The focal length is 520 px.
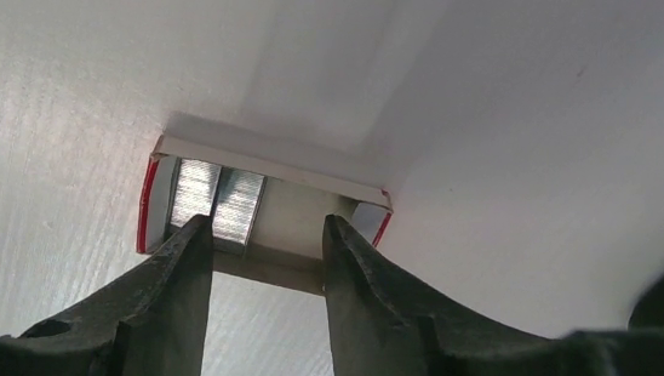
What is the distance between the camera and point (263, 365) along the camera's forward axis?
0.651 ft

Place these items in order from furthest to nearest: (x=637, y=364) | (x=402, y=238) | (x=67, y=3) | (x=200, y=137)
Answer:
(x=402, y=238), (x=200, y=137), (x=67, y=3), (x=637, y=364)

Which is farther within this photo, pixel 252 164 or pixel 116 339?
pixel 252 164

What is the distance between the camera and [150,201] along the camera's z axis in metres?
0.144

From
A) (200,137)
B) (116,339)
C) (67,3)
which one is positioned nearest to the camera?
(116,339)

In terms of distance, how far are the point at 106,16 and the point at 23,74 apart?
0.030 meters

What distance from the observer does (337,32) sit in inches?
4.99

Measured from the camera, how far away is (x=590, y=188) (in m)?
0.156

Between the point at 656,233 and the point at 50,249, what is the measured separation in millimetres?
188

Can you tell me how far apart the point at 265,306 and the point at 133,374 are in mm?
122

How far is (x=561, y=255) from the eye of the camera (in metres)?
0.170

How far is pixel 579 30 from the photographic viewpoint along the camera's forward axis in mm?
129

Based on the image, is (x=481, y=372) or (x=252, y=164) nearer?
(x=481, y=372)

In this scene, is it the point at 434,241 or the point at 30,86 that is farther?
the point at 434,241

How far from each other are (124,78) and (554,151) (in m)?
0.117

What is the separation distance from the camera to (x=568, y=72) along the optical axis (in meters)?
0.135

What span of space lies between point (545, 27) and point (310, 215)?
0.079 meters

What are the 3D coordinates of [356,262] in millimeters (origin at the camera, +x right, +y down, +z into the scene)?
(5, 15, 105)

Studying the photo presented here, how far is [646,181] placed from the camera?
0.508 ft

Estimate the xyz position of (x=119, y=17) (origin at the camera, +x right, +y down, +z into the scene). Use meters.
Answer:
(-0.053, -0.042, 0.122)

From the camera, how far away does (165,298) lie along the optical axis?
0.085m

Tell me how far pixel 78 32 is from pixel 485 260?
0.136 meters

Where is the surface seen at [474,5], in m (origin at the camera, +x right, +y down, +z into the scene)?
(0.033, -0.043, 0.124)
